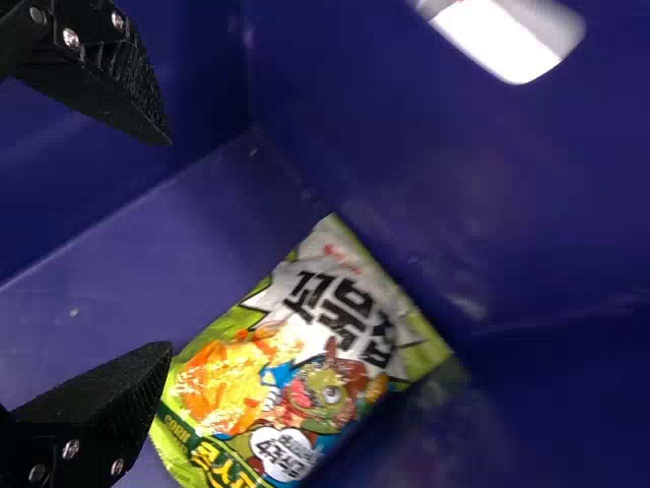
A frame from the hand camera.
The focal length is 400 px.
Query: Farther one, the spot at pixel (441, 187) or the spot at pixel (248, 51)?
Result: spot at pixel (248, 51)
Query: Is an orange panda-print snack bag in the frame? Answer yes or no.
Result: no
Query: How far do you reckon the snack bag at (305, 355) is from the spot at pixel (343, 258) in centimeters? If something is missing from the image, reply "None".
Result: 9.2
